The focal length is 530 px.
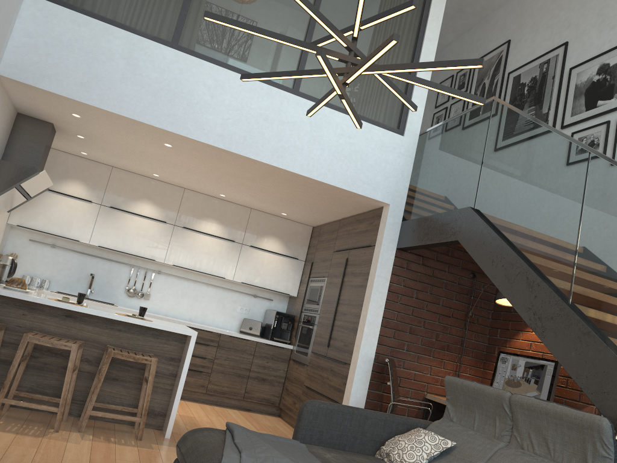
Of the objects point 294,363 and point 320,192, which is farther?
point 294,363

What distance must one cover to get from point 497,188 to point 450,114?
357 cm

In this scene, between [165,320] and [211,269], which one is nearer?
[165,320]

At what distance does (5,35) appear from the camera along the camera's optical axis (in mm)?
2873

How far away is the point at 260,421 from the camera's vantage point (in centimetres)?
583

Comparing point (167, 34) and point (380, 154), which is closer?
point (167, 34)

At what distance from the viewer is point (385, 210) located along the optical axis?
5.17 metres

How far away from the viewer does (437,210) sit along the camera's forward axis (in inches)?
184

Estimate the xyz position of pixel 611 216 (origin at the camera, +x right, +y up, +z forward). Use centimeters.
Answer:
(168, 9, 296)

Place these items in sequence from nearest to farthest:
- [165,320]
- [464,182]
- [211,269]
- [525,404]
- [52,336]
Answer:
[525,404]
[52,336]
[464,182]
[165,320]
[211,269]

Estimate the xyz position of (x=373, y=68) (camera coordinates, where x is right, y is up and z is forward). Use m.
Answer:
(0.26, 0.64, 2.09)

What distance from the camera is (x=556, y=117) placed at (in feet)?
17.4

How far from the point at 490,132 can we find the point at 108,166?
4.28 meters

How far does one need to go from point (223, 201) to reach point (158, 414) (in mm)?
2943

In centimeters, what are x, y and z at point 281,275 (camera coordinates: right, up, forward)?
(-35, -56, 684)

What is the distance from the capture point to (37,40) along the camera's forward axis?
417 cm

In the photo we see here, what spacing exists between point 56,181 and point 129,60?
2299 millimetres

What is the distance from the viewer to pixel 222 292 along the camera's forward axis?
6884 mm

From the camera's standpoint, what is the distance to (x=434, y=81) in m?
7.99

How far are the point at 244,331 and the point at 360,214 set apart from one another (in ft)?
7.36

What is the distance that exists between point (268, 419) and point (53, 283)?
295cm

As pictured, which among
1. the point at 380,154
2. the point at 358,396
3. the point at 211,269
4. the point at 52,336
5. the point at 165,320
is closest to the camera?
the point at 52,336

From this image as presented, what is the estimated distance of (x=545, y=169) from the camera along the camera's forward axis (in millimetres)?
3551
